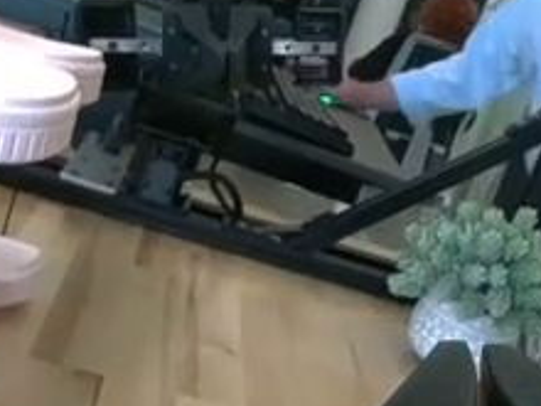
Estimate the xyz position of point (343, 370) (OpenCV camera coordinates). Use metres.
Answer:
(0.053, 0.120, 0.567)

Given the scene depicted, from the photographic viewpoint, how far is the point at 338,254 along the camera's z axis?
0.74 meters

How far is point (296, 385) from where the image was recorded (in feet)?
1.73

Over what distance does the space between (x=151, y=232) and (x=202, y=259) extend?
5.2cm

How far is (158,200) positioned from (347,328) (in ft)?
0.65

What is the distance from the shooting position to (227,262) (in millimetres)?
675

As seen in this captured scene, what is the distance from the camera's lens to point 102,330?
51.7 cm

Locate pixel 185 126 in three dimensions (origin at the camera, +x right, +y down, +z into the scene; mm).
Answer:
(-69, -64, 702)

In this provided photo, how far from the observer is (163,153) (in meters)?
0.71

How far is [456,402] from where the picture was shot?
81 mm

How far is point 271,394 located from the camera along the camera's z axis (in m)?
0.51

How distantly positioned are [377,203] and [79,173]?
27.4cm

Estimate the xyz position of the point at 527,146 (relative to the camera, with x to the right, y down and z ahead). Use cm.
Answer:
(26.4, -5.9, 79.3)

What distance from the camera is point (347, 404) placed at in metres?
0.52

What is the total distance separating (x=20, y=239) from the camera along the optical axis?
59.1 centimetres

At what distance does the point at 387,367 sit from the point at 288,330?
0.08 metres
